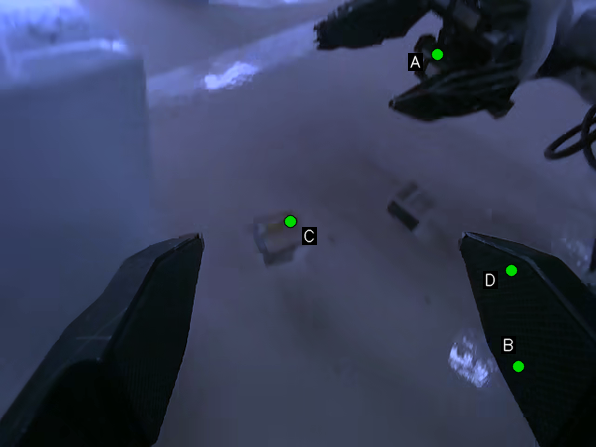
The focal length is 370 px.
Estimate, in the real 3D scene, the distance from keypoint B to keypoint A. Roughly 22.0 cm in a straight line.
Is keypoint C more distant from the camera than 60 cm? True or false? false
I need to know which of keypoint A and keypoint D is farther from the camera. That would be keypoint A.
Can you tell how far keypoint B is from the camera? I'd estimate 7.5 cm.
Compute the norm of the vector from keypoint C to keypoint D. I get 21.4 cm.
